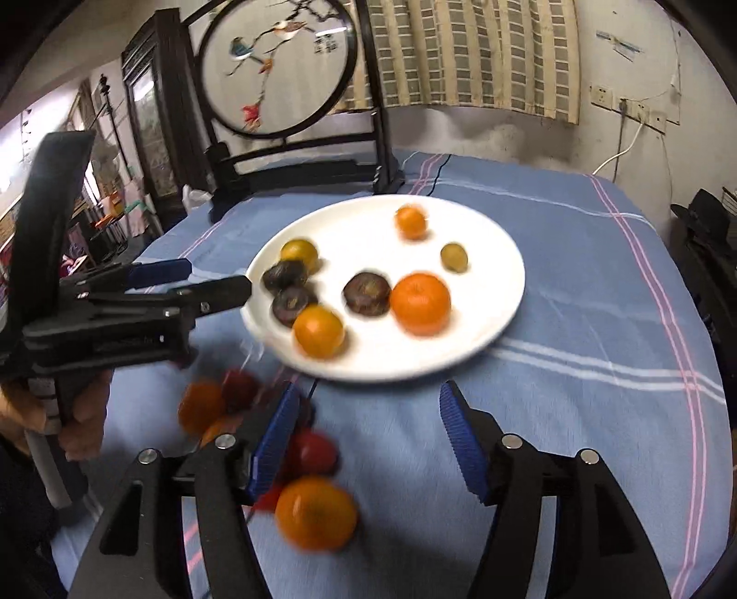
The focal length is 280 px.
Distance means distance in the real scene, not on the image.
Between point (287, 249) and point (308, 92), the distance is 28.1cm.
Between point (577, 423) and point (485, 313), the distance is 11.1cm.
Between point (574, 451) and point (558, 219), the distance is 31.9cm.
The nearer to the camera, of point (405, 75) and point (558, 219), is point (558, 219).
In camera coordinates, point (577, 423) has a depth of 14.3cm.
Relative to the camera, point (574, 451) sits at a depth of 13.0cm.
Along the camera's viewing axis, point (485, 313) is 21.0cm out.
The distance between the lens and point (287, 249) is 26.4cm.
